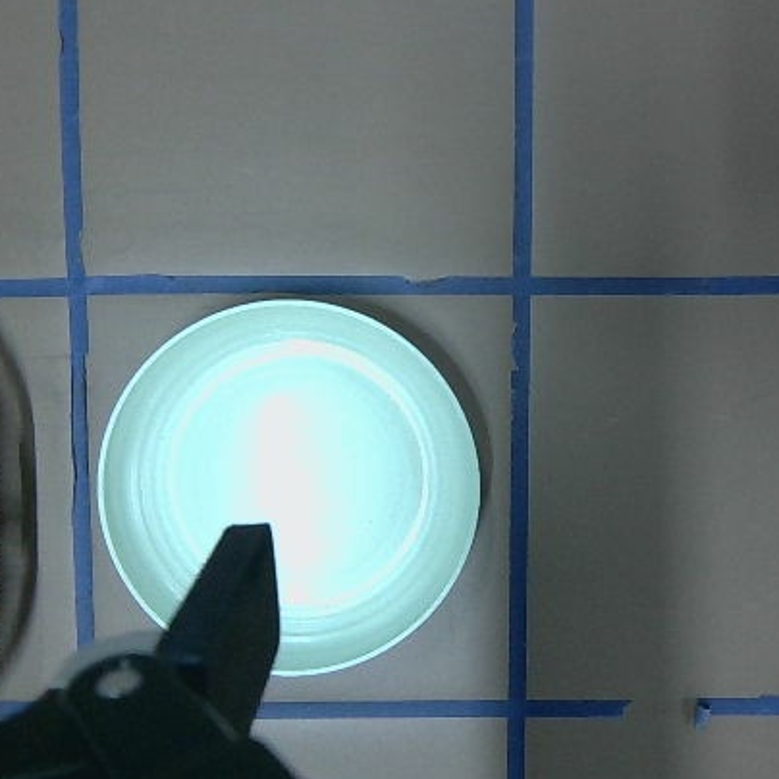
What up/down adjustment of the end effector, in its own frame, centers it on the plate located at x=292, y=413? Down 7 cm.
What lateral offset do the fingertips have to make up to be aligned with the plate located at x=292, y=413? Left 12 cm.
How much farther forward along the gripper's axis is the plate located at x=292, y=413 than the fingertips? ~31 cm.
